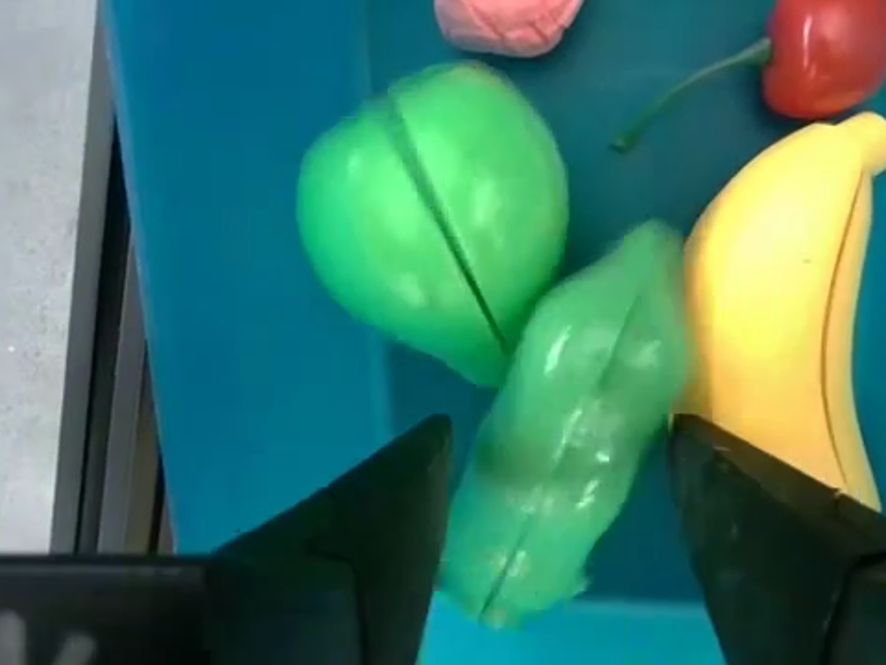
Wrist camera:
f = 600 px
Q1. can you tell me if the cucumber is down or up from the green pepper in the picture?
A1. down

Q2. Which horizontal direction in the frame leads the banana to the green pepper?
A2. left

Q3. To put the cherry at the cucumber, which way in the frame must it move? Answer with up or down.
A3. down

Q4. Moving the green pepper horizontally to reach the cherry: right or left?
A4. right

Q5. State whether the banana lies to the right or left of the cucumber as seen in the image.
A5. right

